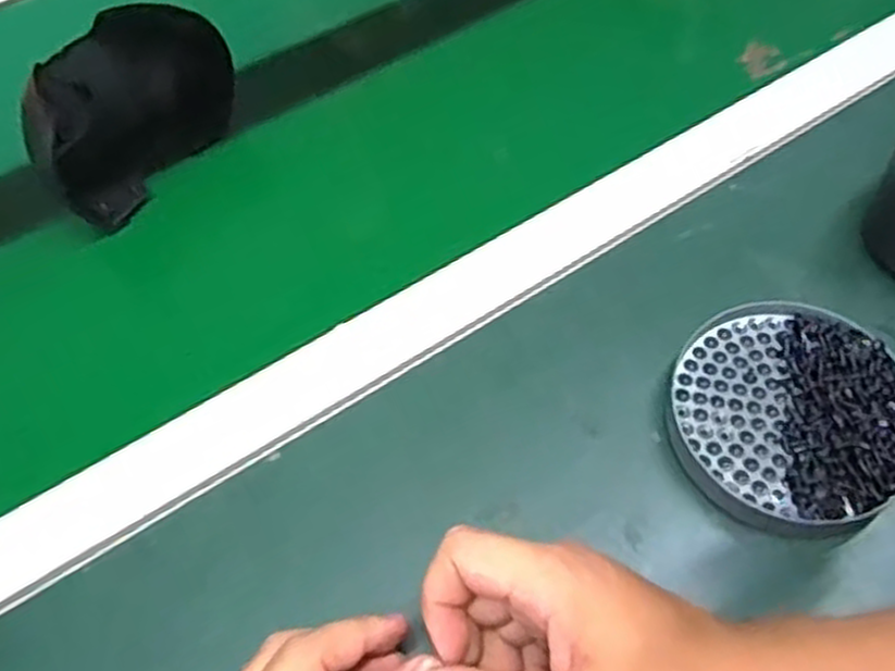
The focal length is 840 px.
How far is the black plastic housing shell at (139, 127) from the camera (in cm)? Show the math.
Endpoints: (39, 172), (209, 20)
Real size: about 13.6 cm
Size in pixels = sqrt((209 - 39)^2 + (172 - 20)^2) = 228 px
Depth = focal length * real size / size in pixels = 840 * 13.6 / 228 = 50.1 cm
